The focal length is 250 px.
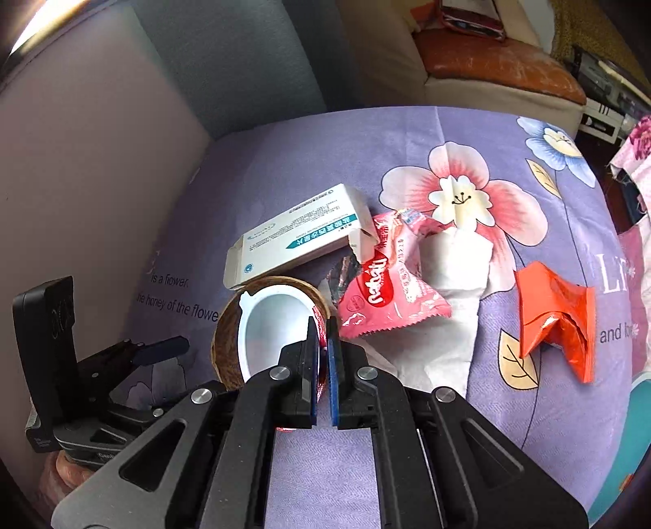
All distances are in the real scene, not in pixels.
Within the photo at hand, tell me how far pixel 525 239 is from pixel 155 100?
52.1 centimetres

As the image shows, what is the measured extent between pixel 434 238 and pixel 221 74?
0.42m

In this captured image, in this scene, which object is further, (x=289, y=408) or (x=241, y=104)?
(x=241, y=104)

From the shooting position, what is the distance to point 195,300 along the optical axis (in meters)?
0.25

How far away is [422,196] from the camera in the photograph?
0.21 metres

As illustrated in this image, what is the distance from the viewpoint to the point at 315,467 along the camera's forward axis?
140 mm

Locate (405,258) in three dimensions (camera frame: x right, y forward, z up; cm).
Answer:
(5.4, 15.4, 0.3)

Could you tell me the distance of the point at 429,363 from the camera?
151 millimetres

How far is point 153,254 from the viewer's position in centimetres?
31.6

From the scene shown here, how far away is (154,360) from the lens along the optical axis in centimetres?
18.2

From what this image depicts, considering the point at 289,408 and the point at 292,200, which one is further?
the point at 292,200

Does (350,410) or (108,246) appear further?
(108,246)

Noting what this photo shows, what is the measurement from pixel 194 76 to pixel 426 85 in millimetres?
678

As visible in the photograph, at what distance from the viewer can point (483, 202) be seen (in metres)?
0.19

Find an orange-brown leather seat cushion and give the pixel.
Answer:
(501,60)

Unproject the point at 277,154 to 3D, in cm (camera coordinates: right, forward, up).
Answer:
(-5.9, 31.1, 14.5)

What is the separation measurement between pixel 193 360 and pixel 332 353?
7.59 inches

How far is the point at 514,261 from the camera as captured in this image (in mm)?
157
